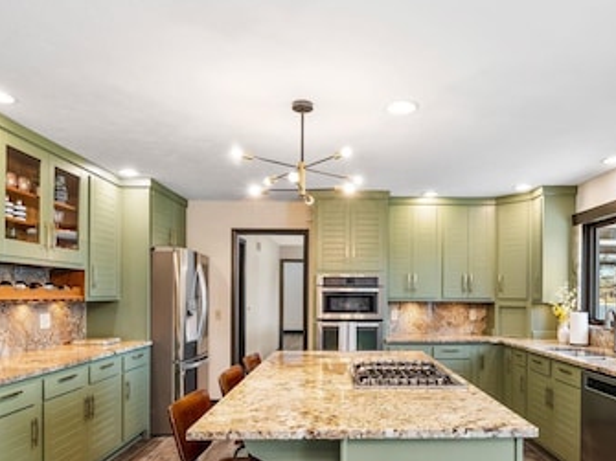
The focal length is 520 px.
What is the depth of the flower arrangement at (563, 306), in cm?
499.2
